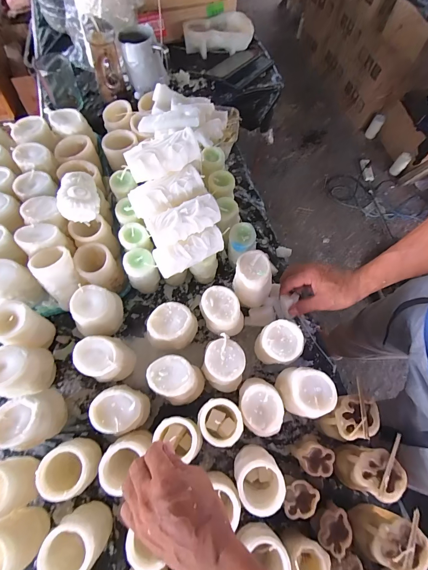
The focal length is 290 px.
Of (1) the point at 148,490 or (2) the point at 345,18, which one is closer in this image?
(1) the point at 148,490

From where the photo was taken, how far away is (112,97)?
68.4 cm

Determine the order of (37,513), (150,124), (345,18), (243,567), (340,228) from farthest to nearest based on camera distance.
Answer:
1. (345,18)
2. (340,228)
3. (150,124)
4. (37,513)
5. (243,567)

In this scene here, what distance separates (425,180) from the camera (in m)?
1.525

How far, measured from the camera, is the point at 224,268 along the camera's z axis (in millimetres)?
606

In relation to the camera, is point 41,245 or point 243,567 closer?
point 243,567

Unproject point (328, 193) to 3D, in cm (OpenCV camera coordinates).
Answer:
(60.6, -48.1, 153.7)

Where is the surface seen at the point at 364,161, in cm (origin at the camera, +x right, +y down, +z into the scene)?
(80.0, -65.3, 154.3)

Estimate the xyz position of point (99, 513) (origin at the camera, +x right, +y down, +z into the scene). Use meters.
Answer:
(-0.154, 0.307, 0.391)

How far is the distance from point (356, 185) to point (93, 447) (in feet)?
5.386

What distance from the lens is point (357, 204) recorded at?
1501 millimetres

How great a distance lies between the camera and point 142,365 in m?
0.520

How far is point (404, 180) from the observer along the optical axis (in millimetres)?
1536

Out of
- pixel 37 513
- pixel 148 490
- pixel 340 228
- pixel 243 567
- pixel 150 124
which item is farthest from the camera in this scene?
pixel 340 228

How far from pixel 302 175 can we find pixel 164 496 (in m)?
1.594

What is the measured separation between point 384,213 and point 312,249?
44.3 cm

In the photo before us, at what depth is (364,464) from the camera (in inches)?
16.08

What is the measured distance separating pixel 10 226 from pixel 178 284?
1.046ft

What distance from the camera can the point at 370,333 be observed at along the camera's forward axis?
2.511 feet

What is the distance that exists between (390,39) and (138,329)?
1.807 metres

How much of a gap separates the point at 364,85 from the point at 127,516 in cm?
198.3

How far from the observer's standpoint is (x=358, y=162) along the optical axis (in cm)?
155.7

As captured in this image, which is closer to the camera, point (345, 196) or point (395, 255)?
point (395, 255)
